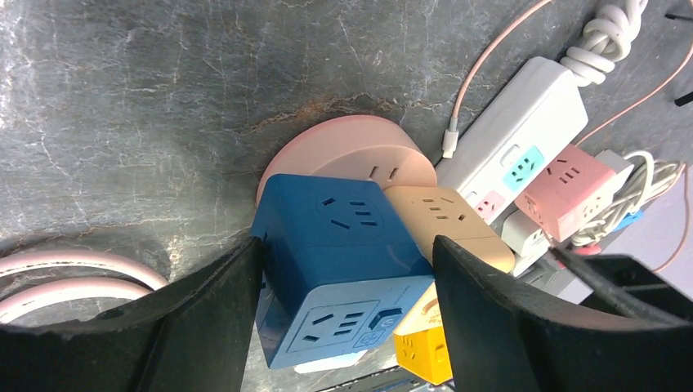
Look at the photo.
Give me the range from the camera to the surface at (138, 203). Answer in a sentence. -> That's 16.2 centimeters.
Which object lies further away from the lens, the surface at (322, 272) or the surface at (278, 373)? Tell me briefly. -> The surface at (278, 373), I'd say.
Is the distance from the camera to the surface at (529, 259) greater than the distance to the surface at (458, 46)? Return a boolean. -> true
